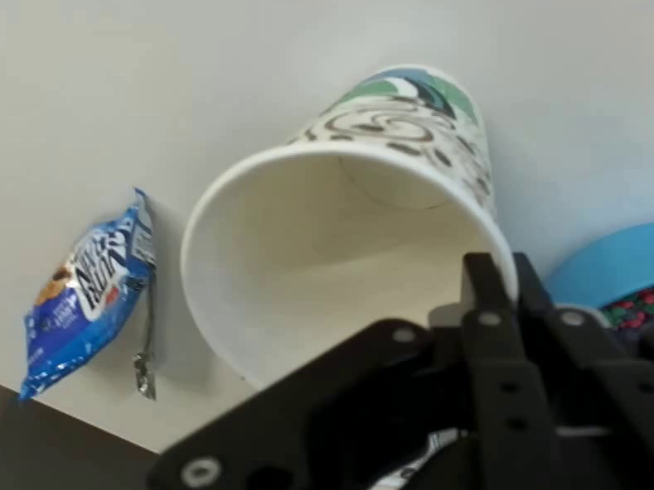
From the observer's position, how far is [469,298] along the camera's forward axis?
0.14 meters

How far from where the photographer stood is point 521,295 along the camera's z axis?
14.0cm

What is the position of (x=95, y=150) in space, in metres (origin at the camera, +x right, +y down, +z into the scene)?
(-0.101, -0.042, 0.279)

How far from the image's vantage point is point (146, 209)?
0.30 meters

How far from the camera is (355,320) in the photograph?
197mm

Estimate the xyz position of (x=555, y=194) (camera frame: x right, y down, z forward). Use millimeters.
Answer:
(109, -24, 281)

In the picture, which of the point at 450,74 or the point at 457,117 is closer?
the point at 457,117

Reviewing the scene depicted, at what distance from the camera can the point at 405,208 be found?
25.9 centimetres

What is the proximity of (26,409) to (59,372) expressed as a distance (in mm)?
386

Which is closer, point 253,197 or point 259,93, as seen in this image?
point 253,197

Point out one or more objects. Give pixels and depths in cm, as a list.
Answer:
- paper cup [333, 253]: 21.6 cm

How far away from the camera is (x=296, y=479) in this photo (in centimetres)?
8.7

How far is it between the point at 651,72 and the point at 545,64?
0.151ft

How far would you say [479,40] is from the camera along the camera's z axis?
0.779 feet

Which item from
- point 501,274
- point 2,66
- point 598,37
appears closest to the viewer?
point 501,274

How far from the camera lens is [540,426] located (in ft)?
0.28

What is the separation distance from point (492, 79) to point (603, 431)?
0.18 meters

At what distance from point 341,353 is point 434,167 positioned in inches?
1.90
